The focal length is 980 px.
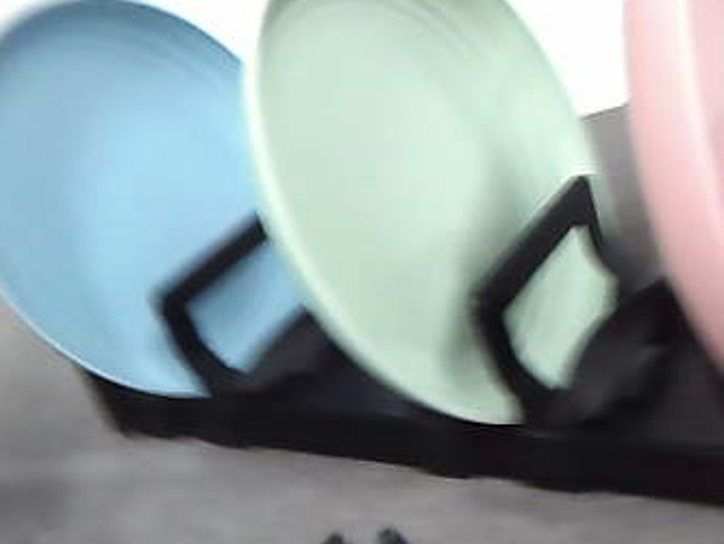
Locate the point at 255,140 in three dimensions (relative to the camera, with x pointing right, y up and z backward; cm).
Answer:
(-3.4, 4.1, -31.3)

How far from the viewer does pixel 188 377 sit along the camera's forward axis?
1.490ft

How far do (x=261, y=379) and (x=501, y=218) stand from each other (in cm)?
13.3

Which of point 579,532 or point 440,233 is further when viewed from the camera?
point 440,233

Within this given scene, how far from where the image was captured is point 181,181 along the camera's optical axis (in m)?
0.511

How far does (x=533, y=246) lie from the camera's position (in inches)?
14.66

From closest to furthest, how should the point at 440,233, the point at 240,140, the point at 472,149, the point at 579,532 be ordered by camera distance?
the point at 579,532 < the point at 440,233 < the point at 472,149 < the point at 240,140

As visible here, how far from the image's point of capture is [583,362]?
0.379 metres

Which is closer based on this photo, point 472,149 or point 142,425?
point 472,149

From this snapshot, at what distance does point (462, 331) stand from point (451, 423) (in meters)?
0.038

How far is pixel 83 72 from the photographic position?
1.604ft

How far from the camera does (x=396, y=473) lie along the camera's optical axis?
394mm

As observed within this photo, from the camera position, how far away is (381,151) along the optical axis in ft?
1.258

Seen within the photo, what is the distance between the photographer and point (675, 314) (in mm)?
416

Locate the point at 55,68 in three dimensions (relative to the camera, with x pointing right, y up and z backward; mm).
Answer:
(-146, 97, -477)

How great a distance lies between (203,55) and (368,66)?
0.167m

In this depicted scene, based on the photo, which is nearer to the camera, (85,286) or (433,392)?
(433,392)

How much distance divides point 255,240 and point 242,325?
1.67 inches

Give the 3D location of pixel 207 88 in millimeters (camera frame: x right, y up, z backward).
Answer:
(-82, 97, -529)

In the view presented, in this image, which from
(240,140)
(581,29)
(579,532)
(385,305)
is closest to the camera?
(579,532)

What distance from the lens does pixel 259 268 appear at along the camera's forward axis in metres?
0.501

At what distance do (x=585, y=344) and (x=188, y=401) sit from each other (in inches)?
7.32

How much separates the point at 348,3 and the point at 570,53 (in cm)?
35.5
